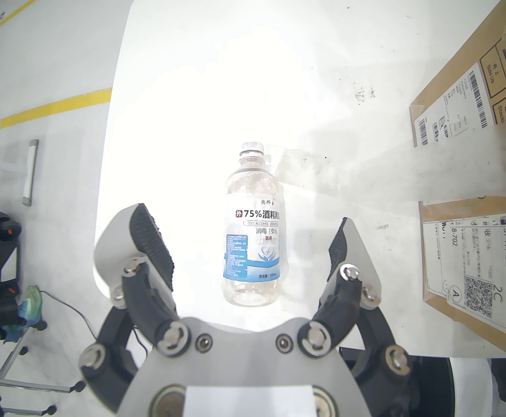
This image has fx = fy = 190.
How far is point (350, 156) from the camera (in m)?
0.230
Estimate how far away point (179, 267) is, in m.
0.277
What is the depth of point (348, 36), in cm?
23.7
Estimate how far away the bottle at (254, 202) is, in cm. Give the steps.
Physical size ≈ 17.7 cm
Opposite edges: (254, 142), (255, 306)
Size in pixels = √((255 − 254)² + (306 − 142)²) = 164 px
Depth = focal length × physical size / size in pixels = 190 × 17.7 / 164 = 20.5 cm
